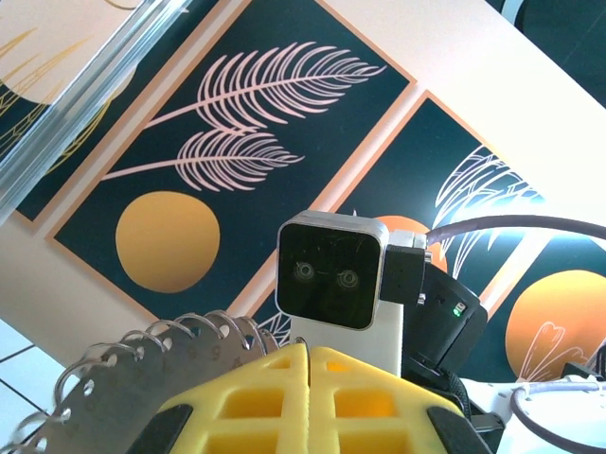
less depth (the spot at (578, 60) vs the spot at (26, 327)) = spot at (26, 327)
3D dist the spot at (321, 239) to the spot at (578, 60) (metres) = 2.836
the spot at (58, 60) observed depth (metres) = 0.544
